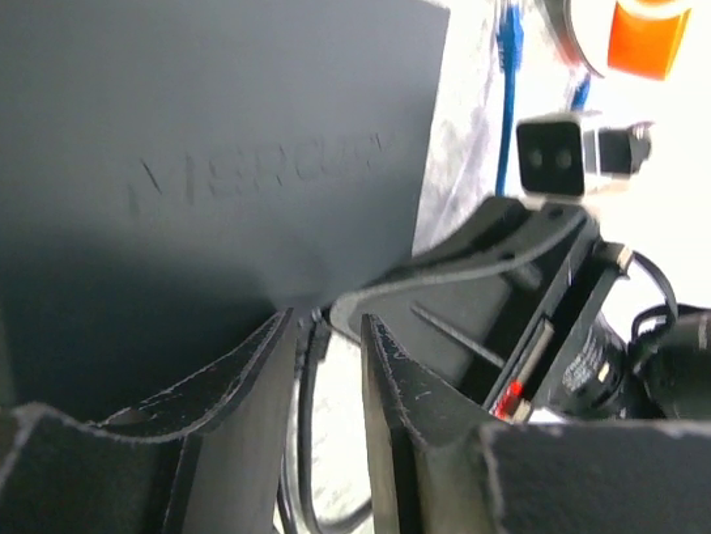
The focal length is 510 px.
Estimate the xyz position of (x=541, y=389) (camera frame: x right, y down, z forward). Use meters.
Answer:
(0.078, 0.051, 0.215)

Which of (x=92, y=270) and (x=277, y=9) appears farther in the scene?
(x=277, y=9)

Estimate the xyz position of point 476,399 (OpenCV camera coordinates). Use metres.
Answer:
(0.050, 0.055, 0.212)

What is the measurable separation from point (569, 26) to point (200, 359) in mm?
369

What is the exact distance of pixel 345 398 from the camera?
26.5 centimetres

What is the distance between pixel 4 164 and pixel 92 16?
28mm

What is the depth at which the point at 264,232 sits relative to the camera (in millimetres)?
134

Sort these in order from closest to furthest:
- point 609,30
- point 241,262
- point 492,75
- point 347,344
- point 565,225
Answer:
point 241,262 → point 565,225 → point 347,344 → point 492,75 → point 609,30

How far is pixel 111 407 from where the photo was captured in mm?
108

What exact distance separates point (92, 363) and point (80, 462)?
68mm

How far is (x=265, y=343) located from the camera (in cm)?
11.4

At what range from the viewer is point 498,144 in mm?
355

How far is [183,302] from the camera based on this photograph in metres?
0.12

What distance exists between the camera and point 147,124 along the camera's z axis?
9.5 cm

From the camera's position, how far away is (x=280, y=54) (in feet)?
0.39

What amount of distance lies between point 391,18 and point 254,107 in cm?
6.2

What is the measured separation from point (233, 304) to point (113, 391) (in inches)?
1.41

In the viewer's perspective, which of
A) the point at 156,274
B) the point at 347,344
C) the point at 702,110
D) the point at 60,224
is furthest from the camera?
the point at 702,110

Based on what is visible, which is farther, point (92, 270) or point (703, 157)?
point (703, 157)

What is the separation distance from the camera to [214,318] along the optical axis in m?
0.13

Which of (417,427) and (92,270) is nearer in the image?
(417,427)

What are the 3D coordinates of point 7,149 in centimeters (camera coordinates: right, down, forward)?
(-5.3, -1.8, 7.6)

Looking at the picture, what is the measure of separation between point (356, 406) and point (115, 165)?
214 mm
